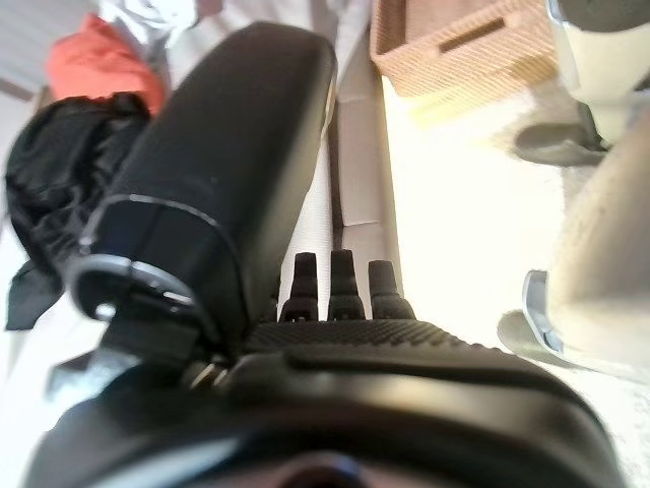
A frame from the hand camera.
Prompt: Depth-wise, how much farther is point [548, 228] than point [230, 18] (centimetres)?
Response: Approx. 9.6 centimeters.

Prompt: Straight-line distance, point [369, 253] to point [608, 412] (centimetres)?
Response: Approx. 42.2 centimeters.

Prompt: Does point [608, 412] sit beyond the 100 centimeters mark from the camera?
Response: Nope.

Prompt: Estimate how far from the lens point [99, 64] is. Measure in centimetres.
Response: Approx. 41.6 centimeters.

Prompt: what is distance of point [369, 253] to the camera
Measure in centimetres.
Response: Approx. 42.8 centimeters.

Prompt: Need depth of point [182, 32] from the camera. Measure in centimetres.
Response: Approx. 46.2 centimeters.

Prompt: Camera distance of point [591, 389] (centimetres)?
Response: Approx. 45.5 centimeters.

